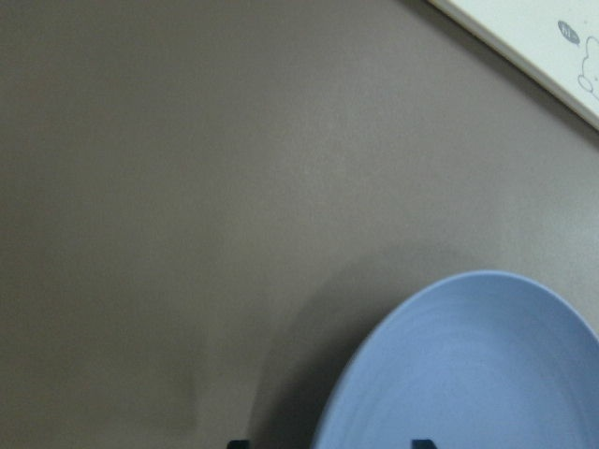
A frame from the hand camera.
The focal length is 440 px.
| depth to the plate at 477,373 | 23.9 cm |
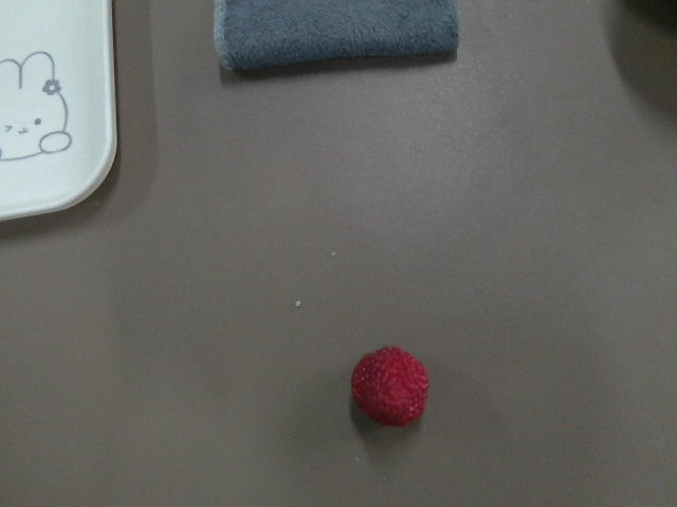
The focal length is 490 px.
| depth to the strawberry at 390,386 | 19.0 cm |
